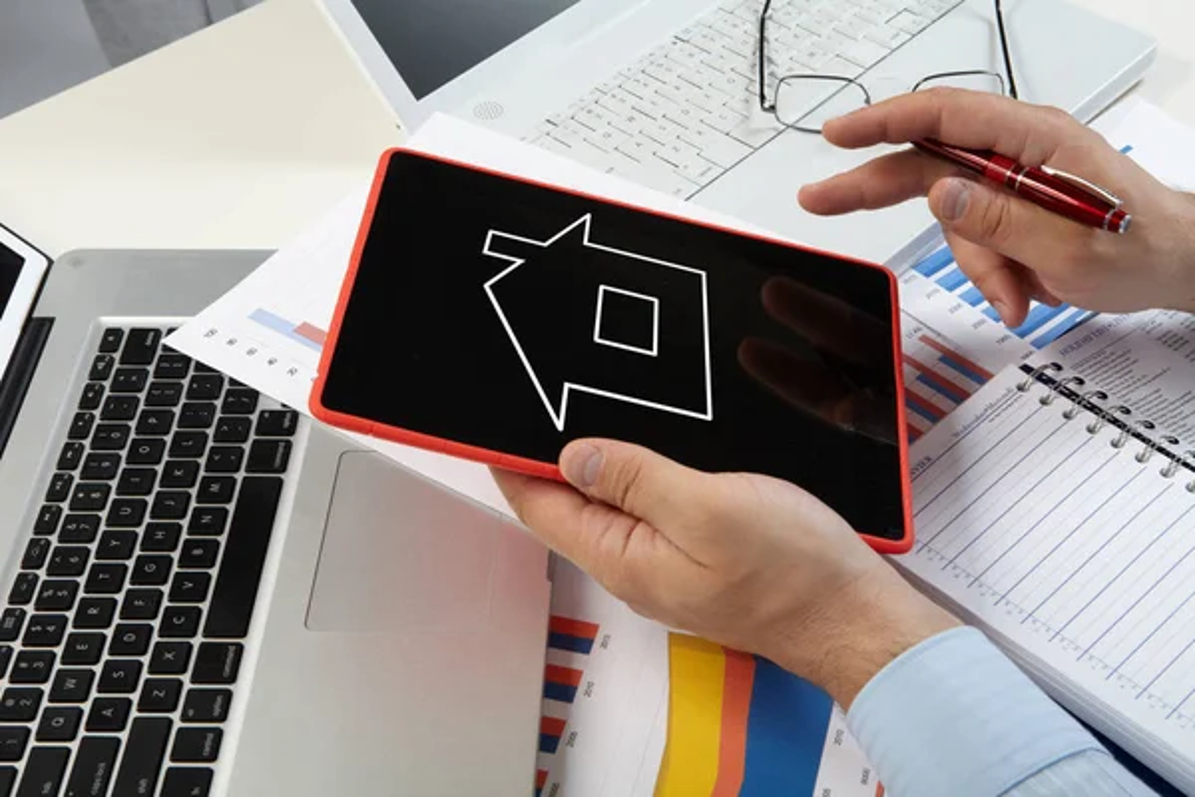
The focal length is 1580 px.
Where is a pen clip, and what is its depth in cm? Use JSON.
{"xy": [1084, 186], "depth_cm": 62.2}
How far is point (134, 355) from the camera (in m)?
0.665
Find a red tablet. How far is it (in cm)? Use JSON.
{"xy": [616, 341], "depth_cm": 58.8}
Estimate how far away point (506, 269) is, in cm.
59.2
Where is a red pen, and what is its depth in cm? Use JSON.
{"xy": [1040, 186], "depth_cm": 62.8}
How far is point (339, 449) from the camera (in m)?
0.644
